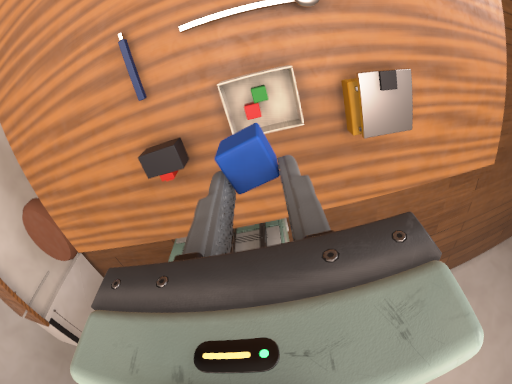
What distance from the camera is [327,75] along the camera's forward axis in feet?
1.423

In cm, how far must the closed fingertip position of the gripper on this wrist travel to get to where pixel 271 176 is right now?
1.7

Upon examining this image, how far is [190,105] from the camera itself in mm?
469

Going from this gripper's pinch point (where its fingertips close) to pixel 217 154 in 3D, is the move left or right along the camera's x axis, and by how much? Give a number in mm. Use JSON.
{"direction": "left", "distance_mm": 23}

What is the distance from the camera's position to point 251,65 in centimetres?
42.5

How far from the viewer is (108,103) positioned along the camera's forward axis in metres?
0.451

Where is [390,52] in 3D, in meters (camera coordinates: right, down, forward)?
(0.302, -0.313, 0.392)

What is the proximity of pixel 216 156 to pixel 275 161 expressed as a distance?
0.122 feet

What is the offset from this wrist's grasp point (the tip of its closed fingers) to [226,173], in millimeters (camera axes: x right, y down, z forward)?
(-17, -1, -15)

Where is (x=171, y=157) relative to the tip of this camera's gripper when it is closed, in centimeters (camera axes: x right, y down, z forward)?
(-18.5, -6.5, 32.8)

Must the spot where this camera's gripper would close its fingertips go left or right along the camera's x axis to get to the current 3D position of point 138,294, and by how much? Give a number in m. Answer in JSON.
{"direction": "left", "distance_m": 0.037}

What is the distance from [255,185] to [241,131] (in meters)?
0.037

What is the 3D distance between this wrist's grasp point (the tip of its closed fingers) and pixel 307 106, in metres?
0.383

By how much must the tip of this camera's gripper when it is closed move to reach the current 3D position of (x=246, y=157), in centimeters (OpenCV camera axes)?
(-0.5, -0.9, -2.1)

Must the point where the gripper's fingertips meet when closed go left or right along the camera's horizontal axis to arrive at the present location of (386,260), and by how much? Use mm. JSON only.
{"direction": "right", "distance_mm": 33}

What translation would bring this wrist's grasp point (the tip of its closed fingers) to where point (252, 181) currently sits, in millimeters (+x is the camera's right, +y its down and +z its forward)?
(-2, 4, -12)

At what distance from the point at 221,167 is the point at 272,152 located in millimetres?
36

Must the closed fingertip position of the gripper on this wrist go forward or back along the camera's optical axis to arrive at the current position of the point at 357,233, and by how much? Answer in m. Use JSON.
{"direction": "back", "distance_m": 0.091}

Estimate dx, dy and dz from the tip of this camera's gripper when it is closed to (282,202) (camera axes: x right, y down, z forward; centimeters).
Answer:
(7.1, 3.8, 46.1)

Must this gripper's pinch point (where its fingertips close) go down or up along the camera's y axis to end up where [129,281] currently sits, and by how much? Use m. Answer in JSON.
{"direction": "down", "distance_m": 0.041}
